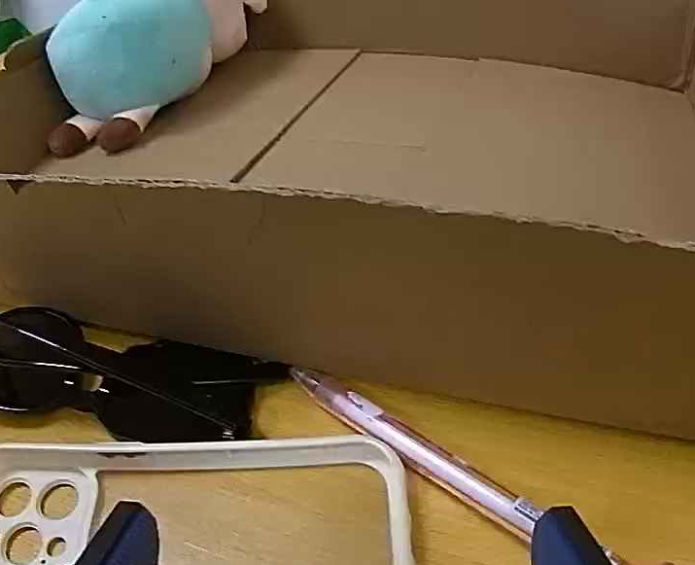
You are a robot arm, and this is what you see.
Input: Depth reading at the teal plush doll? Answer in millimetres.
Output: 331 mm.
Input: Do you see a pink pen anywhere? Yes or no?
Output: Yes.
Input: I want to know how far the shallow cardboard box at (434, 298) is from the camera. Answer in millimetres.
Output: 159 mm.
